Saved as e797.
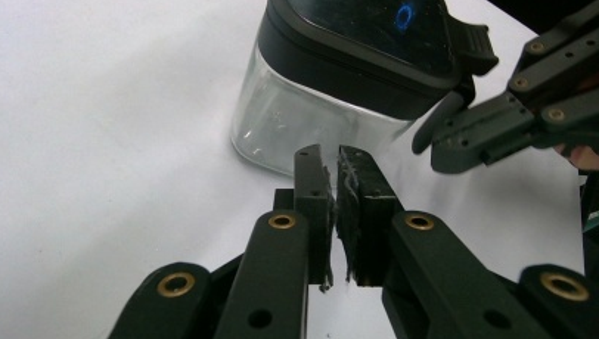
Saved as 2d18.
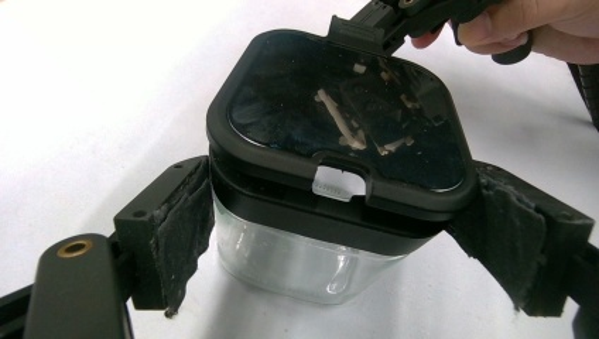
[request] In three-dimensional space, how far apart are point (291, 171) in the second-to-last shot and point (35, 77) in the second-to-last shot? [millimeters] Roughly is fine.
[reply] 132
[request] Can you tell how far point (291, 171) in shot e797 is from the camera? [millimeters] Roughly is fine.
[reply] 170
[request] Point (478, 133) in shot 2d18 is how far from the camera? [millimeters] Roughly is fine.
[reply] 245
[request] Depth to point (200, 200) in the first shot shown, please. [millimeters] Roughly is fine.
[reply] 150
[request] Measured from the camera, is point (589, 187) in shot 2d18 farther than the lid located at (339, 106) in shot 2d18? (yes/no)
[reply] Yes
